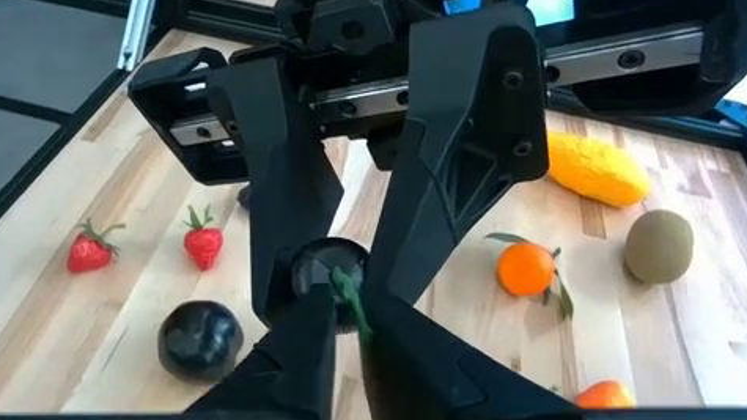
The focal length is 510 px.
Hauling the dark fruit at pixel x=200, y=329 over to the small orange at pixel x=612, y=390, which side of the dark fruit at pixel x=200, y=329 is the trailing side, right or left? left
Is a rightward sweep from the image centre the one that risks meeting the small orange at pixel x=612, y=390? yes
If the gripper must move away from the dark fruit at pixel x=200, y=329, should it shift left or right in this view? right
